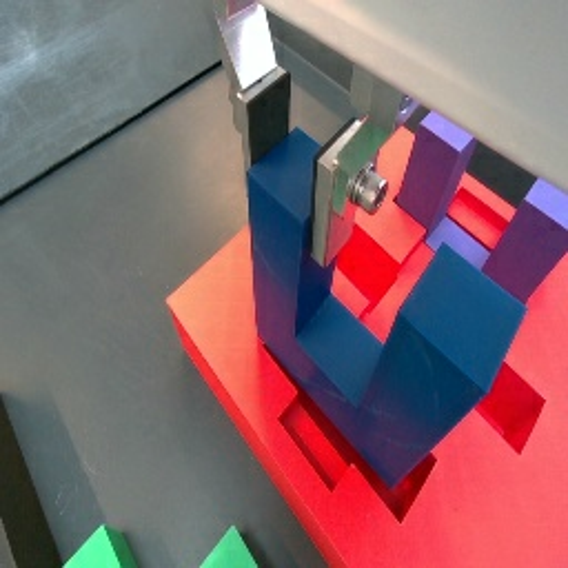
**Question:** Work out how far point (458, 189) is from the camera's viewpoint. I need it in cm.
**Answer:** Around 27.6 centimeters.

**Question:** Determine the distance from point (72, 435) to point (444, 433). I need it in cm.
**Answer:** approx 24.0 centimeters

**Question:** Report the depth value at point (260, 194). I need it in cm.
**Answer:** Close to 14.2 centimeters.

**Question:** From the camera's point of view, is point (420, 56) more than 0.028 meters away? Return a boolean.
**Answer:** True

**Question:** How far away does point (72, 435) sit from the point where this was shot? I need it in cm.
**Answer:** It's roughly 24.2 centimeters from the lens.

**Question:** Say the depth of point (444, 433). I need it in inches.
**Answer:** It's roughly 5.0 inches from the lens.

